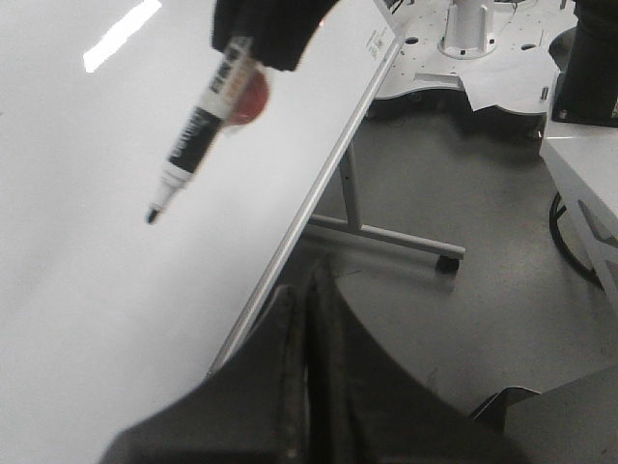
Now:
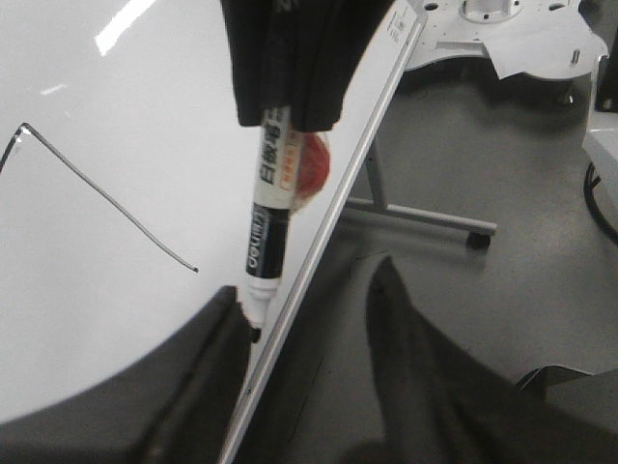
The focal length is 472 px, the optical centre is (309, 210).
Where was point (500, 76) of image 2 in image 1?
[474, 108]
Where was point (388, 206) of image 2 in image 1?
[362, 227]
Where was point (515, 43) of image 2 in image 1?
[489, 79]
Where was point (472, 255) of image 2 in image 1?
[441, 279]
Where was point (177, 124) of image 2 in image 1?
[155, 108]
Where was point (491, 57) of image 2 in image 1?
[465, 90]
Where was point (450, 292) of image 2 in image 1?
[418, 313]
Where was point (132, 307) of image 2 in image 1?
[97, 282]
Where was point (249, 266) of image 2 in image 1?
moved
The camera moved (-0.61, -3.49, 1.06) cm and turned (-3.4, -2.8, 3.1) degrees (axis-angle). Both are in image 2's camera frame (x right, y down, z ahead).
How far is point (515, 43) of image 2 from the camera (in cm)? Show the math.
Same point in image 1: (489, 79)
Lens distortion: small
With the camera's turn undone = (489, 79) rotated by (3.4, 2.8, -3.1) degrees = (511, 35)
Disparity in y = 35 - 43 = -8 px, too small to triangulate
Depth by eye: about 182.1 cm
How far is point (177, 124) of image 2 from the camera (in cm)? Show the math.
Same point in image 1: (155, 108)
Lens distortion: small
With the camera's turn undone = (155, 108) rotated by (3.4, 2.8, -3.1) degrees = (172, 88)
Disparity in y = 88 - 124 = -36 px
Pixels from centre = 88 - 210 = -122 px
Depth = (focal length * move down - pixels from centre * move ahead) / disparity = (472 * (-3.49) - (-122) * 1.06) / (-36) = (-1647.28 - (-129.32)) / (-36) = -1517.96 / (-36) = 42.2 cm
